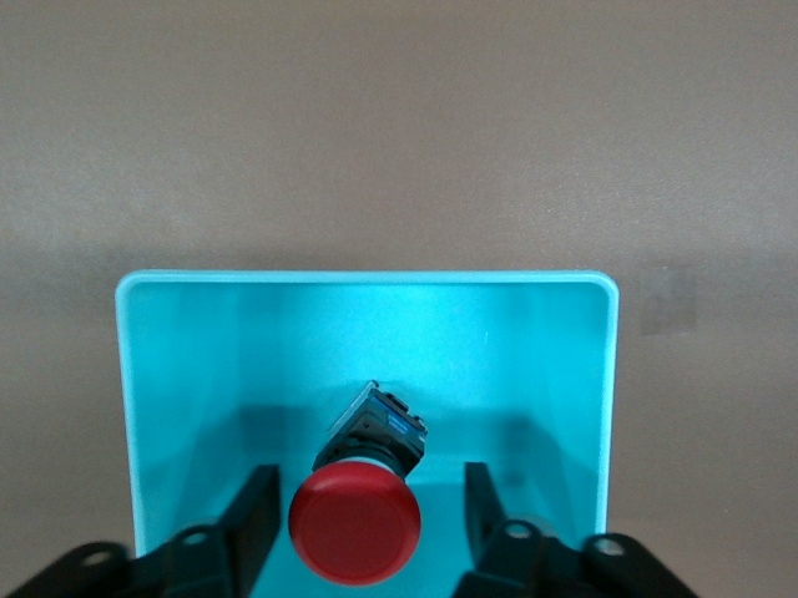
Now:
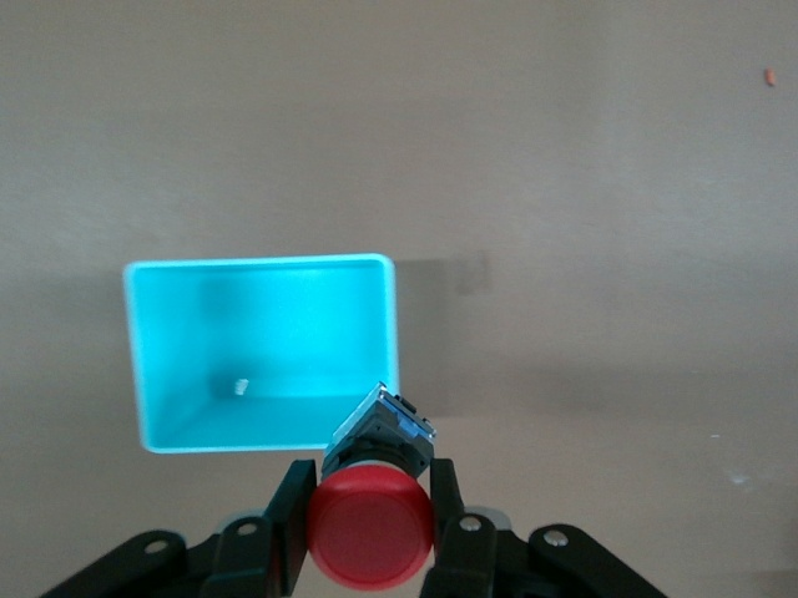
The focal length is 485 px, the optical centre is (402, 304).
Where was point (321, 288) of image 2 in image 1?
[427, 316]
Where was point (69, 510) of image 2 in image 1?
out of view
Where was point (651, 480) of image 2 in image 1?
out of view
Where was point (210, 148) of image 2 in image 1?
[261, 86]
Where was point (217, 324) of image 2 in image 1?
[260, 366]
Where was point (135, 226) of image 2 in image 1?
[136, 206]
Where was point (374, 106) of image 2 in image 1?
[532, 26]
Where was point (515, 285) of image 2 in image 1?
[733, 323]
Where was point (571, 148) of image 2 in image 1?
out of view
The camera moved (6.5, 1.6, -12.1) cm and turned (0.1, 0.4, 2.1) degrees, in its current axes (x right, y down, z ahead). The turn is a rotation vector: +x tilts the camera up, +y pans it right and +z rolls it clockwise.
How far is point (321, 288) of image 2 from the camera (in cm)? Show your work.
Same point in image 1: (427, 316)
Lens distortion: small
With the camera's turn undone = (427, 316) rotated by (-0.1, -0.4, -2.1) degrees = (424, 316)
Disparity in x = 424 − 321 = 103 px
Pixels from centre = 424 − 402 = 22 px
Depth = (focal length × move right − pixels from centre × move ahead) / disparity = (485 × 6.5 − 22 × (-12.1)) / 103 = (3152.5 − (-266.2)) / 103 = 3418.7 / 103 = 33.2 cm
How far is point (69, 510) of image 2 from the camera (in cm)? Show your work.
Same point in image 1: out of view, so can't triangulate
Depth ≈ 34.9 cm
